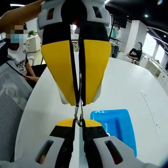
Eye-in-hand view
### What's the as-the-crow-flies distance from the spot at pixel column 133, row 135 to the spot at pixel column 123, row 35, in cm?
It comes to 448.3 cm.

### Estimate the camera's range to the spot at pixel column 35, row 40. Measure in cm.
I'd say 216.5 cm.

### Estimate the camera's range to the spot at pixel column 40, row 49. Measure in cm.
Roughly 271.1 cm.

